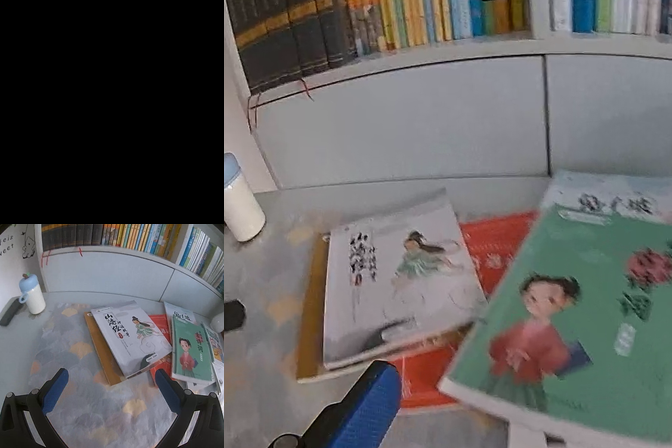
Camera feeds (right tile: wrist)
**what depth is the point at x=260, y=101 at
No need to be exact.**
approximately 54 cm

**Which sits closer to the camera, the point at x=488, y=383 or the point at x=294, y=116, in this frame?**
the point at x=488, y=383

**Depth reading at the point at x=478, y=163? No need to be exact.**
approximately 52 cm

